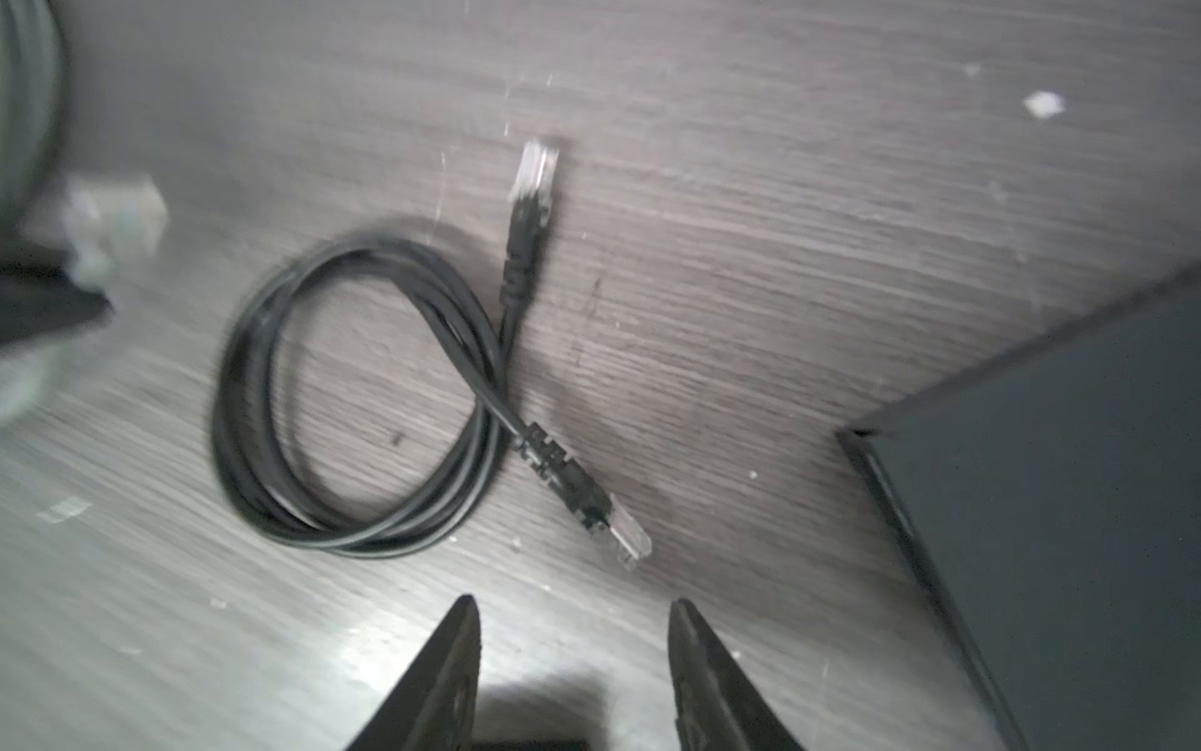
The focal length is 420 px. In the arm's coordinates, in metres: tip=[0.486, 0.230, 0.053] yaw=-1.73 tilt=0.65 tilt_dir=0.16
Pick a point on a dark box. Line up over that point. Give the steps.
Dark box: at (1071, 520)
Where the gripper would land: (596, 574)
Offset right in the picture ≈ 0.102 m
Offset up in the picture ≈ 0.021 m
Picture right, in the arm's axes = (cos(yaw), sin(yaw)) = (cos(-1.73), sin(-1.73)) = (-0.159, -0.987)
Picture up, in the arm's axes = (-sin(yaw), cos(yaw)) = (0.987, -0.159)
Move = offset right × picture right + offset up × picture up = 0.102 × (-0.159, -0.987) + 0.021 × (0.987, -0.159) = (0.005, -0.104) m
Goal = tip + move = (0.486, 0.230) + (0.005, -0.104) = (0.491, 0.126) m
Length of the move = √(0.005² + (-0.104)²) = 0.104 m
Lined up to begin with (within 0.02 m)? 0.104 ≥ 0.02, so no
